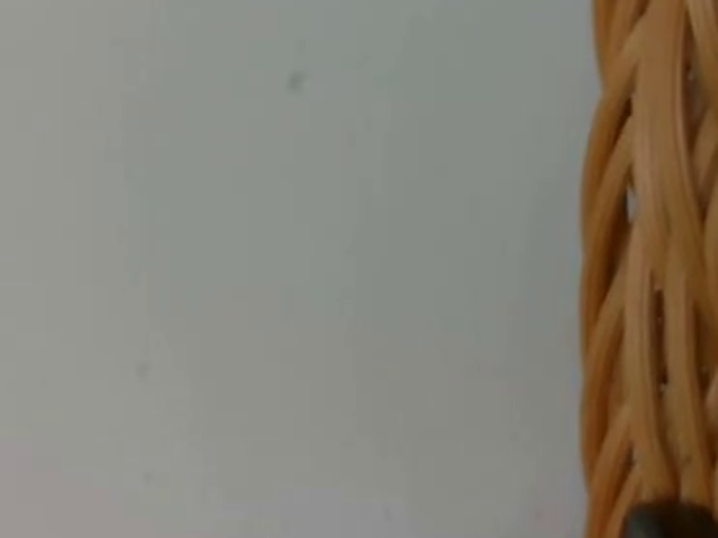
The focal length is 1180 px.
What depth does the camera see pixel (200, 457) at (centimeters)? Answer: The depth is 17.9 centimeters.
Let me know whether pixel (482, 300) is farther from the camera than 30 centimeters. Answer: No
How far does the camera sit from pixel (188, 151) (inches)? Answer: It's about 7.0 inches away.
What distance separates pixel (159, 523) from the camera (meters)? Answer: Depth: 0.176 meters.
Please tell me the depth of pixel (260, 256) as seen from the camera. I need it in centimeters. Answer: 18.4 centimeters, roughly.
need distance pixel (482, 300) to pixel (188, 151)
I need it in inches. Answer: About 2.2 inches, straight-line.
